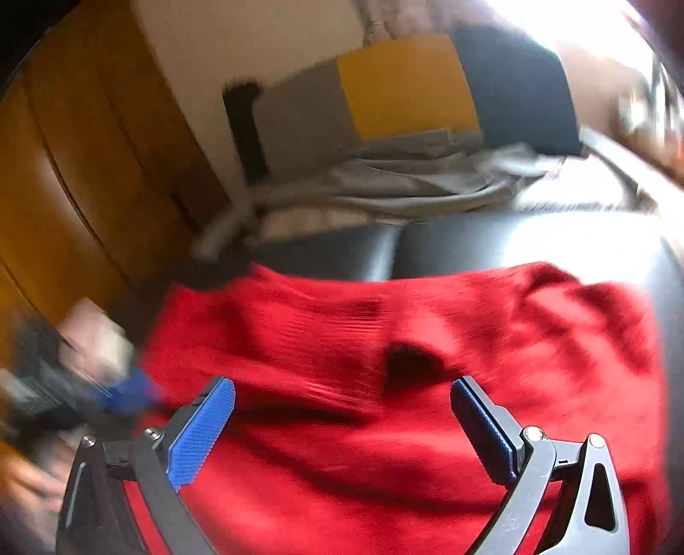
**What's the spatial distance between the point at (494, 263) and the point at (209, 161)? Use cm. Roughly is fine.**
It comes to 149 cm.

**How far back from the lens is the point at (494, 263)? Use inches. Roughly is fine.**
About 8 in.

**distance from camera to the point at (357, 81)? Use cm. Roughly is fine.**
It's 59 cm away.

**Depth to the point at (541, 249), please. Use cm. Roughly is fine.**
It's roughly 20 cm from the lens.

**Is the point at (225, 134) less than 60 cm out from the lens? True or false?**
False

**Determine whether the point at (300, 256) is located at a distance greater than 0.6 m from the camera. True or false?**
False

